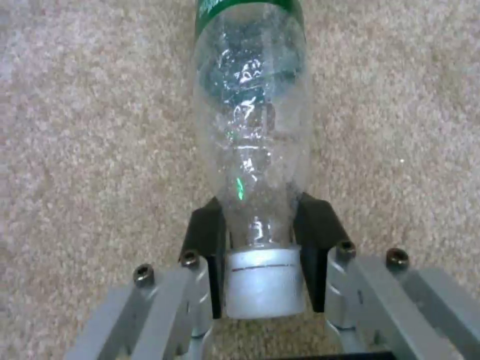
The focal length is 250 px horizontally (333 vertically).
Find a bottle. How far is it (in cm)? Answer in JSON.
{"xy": [252, 109], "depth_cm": 10.5}
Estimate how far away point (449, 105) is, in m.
0.16
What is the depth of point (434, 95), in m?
0.16
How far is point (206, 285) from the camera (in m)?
0.08
